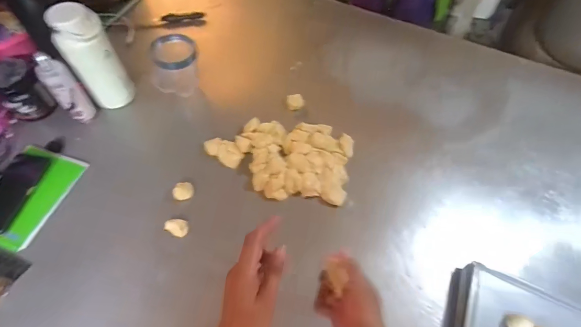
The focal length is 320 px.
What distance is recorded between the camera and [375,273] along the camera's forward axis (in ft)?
2.186

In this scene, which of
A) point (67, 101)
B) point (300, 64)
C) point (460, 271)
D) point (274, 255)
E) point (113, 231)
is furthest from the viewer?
point (300, 64)

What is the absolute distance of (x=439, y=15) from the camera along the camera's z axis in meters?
1.598

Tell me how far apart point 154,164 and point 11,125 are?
1.048 feet

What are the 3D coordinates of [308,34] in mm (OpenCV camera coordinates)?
(54, -397, 986)

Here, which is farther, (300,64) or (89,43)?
(300,64)

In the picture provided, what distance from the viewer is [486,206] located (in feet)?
2.464

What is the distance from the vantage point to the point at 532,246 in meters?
0.692

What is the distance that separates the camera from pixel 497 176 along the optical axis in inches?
31.15

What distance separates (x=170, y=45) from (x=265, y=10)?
1.401 ft

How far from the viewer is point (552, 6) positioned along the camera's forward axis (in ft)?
5.735

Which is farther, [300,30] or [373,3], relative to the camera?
[373,3]

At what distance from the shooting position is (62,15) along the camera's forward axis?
23.78 inches

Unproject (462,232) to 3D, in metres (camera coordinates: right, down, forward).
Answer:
(0.388, 0.155, 0.726)

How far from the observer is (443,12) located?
158.7 centimetres

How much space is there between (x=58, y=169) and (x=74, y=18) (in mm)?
309

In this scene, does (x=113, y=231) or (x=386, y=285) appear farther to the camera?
(x=113, y=231)

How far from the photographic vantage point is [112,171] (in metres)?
0.804

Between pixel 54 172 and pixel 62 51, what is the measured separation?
0.824 ft

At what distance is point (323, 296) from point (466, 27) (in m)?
1.736

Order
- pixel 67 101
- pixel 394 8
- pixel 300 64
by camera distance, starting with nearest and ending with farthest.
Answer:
pixel 67 101
pixel 300 64
pixel 394 8

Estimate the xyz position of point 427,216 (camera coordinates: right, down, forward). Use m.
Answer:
(0.311, 0.121, 0.730)

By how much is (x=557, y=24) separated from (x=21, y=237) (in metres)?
2.456
